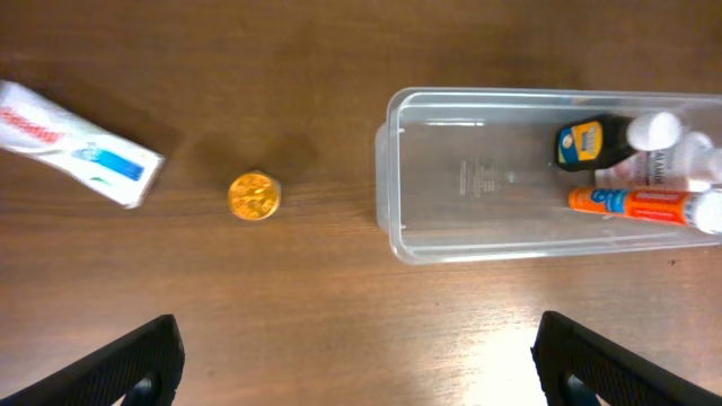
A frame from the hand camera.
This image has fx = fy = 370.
Is point (509, 213) less than 200 millimeters from the camera? No
Measure how far point (168, 360) and point (358, 33) are from each other. Answer in a sentence. I get 348 millimeters.
camera to point (208, 64) longer than camera to point (555, 262)? No
